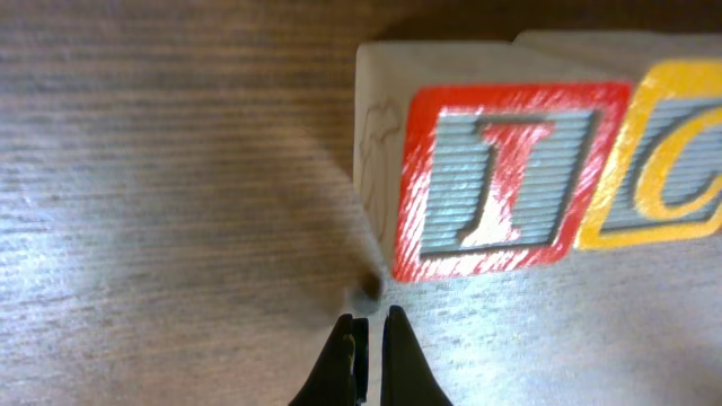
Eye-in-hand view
**Question:** am i right that point (348, 20) is further from camera than point (593, 294)
**Answer:** no

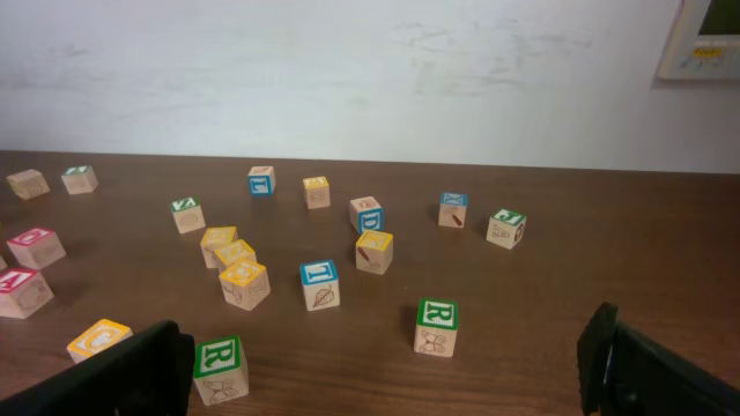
**Question:** am i right that point (301, 329) is further from camera than point (635, 17)
**Answer:** no

